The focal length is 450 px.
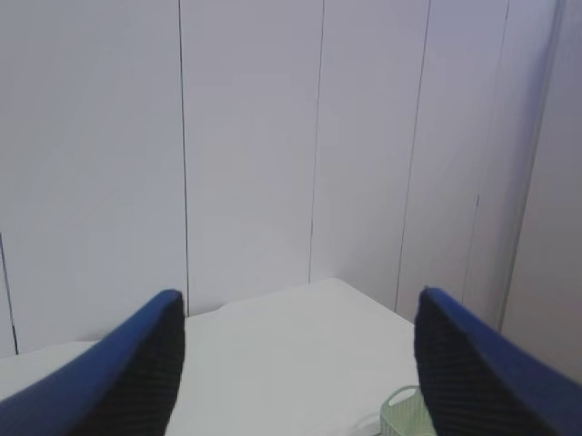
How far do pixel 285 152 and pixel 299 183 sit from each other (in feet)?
0.354

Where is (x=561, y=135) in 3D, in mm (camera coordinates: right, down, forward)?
(1038, -262, 1742)

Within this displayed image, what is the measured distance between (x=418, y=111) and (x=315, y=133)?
0.405 metres

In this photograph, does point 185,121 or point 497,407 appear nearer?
point 497,407

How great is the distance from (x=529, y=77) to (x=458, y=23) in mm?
461

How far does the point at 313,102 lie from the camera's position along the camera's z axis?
1250 mm

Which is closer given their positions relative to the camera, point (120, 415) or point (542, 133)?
point (120, 415)

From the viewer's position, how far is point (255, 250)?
4.237 feet

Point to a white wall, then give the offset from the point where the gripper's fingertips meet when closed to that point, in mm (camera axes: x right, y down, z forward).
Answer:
(246, 144), offset (-122, -187, 1060)

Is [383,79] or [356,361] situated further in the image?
[383,79]

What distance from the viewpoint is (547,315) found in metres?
1.926

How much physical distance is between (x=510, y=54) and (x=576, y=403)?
180.2 centimetres

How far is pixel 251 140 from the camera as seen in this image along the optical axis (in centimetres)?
118.5

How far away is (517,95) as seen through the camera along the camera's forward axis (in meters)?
1.702

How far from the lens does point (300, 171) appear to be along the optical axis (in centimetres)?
129.5

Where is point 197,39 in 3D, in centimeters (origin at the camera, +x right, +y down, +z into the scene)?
(-21.8, -37.9, 103.9)

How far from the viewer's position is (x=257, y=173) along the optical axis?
1.224 m

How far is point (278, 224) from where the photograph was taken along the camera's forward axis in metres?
1.307
